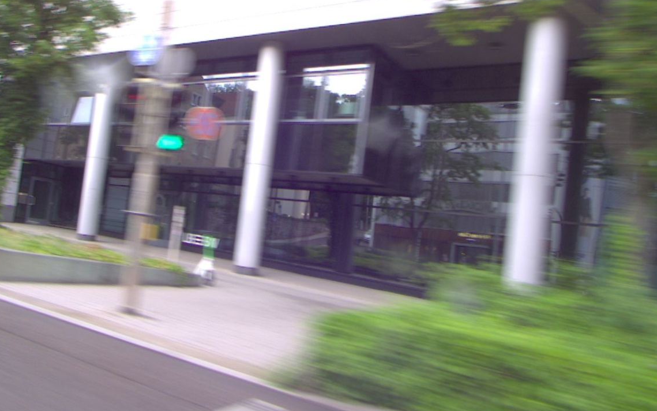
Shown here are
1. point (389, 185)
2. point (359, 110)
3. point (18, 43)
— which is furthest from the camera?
point (389, 185)

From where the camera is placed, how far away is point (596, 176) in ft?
49.4

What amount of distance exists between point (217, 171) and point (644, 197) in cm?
1417

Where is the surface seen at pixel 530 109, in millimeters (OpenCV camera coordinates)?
(4318, -1995, 12762)

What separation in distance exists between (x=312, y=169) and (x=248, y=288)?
175 inches

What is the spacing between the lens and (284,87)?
1727 cm

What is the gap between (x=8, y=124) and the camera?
12943 mm

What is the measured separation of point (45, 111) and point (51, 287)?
7.42 meters

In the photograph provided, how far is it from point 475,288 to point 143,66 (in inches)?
198

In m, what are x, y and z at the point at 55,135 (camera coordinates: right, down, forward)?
(-12.49, -3.07, 25.07)

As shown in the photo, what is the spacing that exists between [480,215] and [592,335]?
9741 mm

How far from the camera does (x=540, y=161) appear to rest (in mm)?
12550

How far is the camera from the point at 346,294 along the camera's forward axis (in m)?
15.3

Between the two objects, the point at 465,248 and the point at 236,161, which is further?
the point at 236,161

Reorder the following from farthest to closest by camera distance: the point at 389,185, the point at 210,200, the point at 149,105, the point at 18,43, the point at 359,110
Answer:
1. the point at 210,200
2. the point at 389,185
3. the point at 359,110
4. the point at 18,43
5. the point at 149,105

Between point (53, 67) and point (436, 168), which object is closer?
point (53, 67)

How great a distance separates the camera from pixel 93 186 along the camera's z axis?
1993cm

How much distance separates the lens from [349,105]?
16390mm

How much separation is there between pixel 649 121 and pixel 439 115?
10.2m

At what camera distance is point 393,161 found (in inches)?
692

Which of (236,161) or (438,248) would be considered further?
(236,161)

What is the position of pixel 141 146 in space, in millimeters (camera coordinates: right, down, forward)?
(-2357, -714, 6988)

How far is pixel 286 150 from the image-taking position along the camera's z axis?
1704 centimetres
